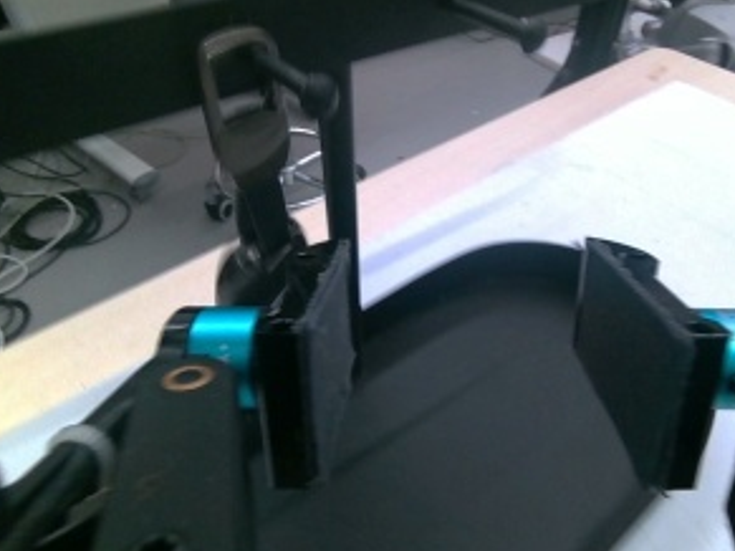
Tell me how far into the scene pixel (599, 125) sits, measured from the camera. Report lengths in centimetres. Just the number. 46
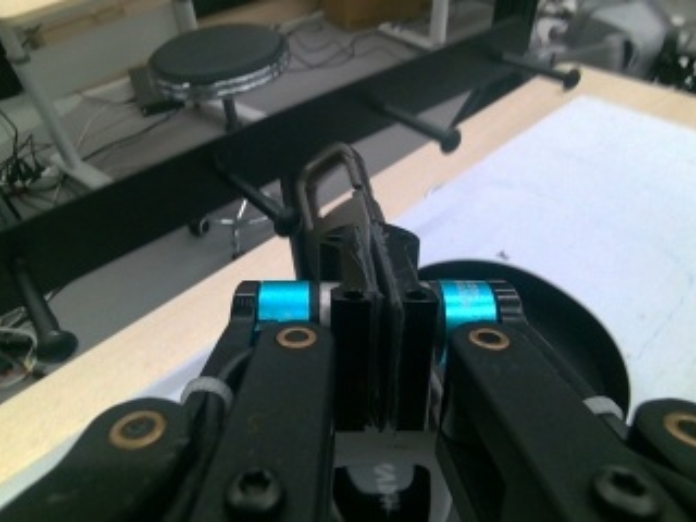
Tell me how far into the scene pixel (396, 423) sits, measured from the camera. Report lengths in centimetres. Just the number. 9
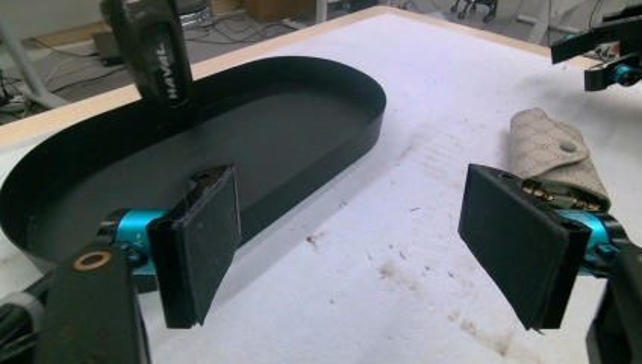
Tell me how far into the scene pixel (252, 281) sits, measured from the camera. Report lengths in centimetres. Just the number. 19
